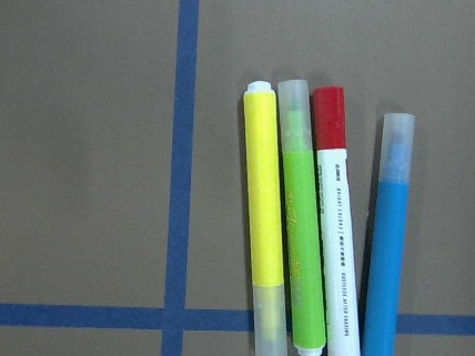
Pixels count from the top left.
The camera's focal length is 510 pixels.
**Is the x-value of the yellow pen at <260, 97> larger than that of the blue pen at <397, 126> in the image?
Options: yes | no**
no

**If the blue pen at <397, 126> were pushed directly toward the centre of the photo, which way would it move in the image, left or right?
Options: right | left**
left

